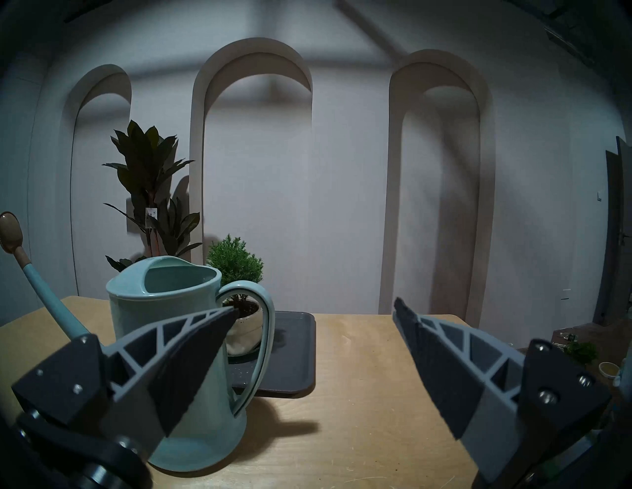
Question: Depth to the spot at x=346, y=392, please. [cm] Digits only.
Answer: 38

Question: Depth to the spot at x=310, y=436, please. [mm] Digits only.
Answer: 292

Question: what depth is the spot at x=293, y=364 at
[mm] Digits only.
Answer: 447

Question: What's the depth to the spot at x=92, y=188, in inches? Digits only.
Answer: 68

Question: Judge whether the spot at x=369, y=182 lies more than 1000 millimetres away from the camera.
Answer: Yes.

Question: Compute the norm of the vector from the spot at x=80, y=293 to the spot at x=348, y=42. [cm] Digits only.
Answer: 299

